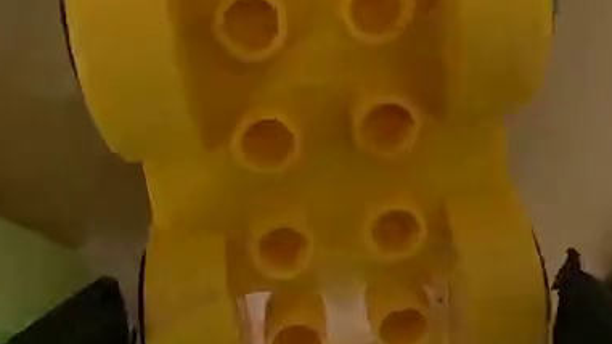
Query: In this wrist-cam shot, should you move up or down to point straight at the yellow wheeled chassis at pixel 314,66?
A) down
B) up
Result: B
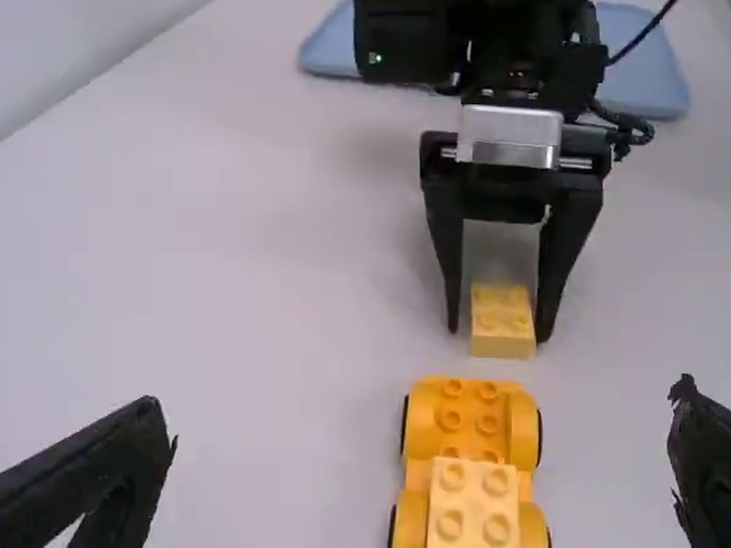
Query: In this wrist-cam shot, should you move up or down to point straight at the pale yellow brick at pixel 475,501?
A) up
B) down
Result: B
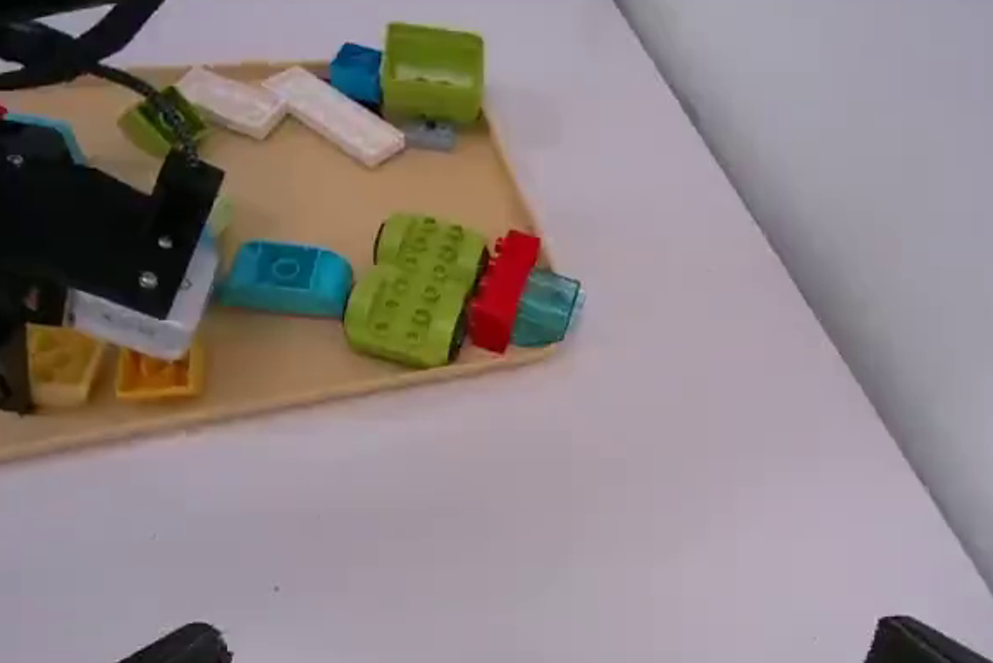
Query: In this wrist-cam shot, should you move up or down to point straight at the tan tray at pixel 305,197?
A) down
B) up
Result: B
